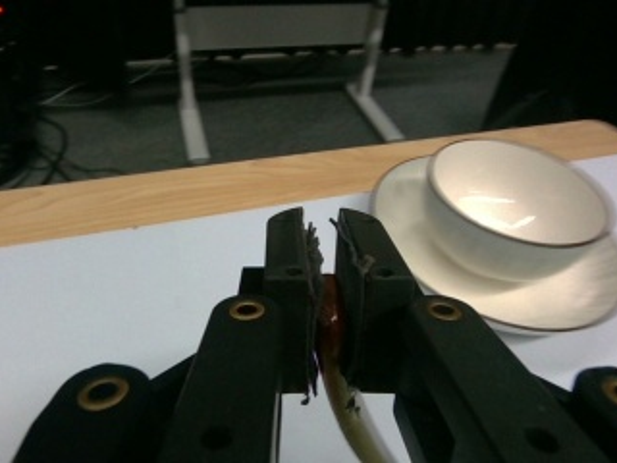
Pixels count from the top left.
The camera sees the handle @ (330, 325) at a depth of 0.086 m.
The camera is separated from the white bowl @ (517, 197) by 0.324 m.
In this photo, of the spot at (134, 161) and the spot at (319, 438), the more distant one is the spot at (134, 161).
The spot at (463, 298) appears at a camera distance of 0.287 m.
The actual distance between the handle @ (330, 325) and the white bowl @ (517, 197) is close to 0.286 m.
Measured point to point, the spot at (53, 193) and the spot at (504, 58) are 2.649 m apart.
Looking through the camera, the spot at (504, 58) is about 2.444 m away.
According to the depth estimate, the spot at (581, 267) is 0.310 m from the camera.
